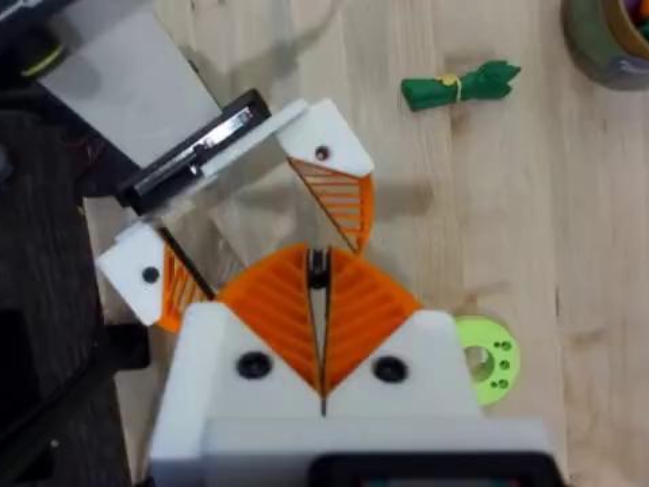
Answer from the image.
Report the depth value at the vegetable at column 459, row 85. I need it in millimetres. approx. 446 mm
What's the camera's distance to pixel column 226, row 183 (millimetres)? approx. 471 mm
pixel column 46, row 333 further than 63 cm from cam yes
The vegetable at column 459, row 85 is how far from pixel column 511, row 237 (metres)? approx. 0.155 m
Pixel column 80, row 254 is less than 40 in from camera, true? no
